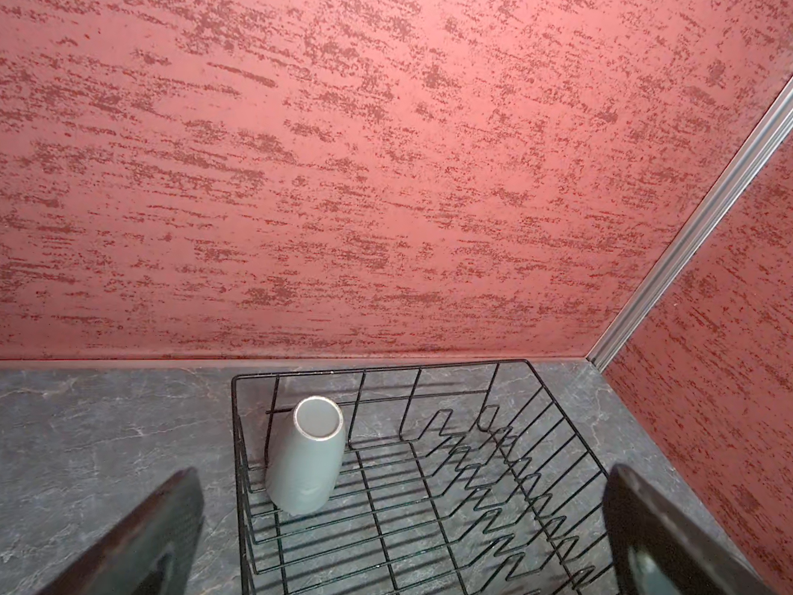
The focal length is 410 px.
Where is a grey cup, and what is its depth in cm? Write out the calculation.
Location: (307, 442)
Endpoints: (297, 514), (314, 396)
Size in pixels = √((314 − 297)² + (514 − 396)²) = 119 px
Physical size ≈ 12.4 cm
Distance = focal length × physical size ÷ size in pixels = 410 × 12.4 ÷ 119 = 42.7 cm
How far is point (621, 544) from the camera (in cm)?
8.8
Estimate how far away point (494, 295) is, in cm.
73.2
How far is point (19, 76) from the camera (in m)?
0.361
